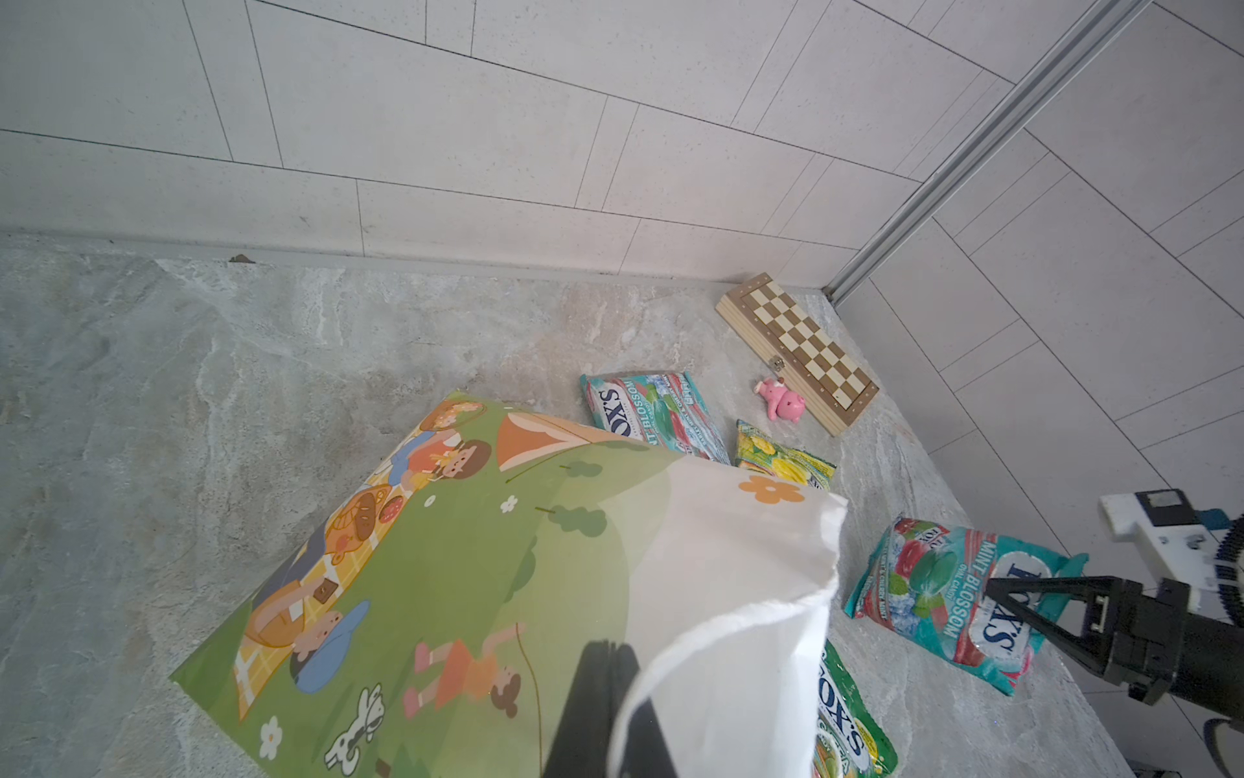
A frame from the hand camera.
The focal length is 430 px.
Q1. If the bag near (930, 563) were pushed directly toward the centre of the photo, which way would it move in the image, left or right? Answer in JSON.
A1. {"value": "left"}

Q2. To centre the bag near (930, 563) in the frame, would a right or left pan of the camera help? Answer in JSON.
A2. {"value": "right"}

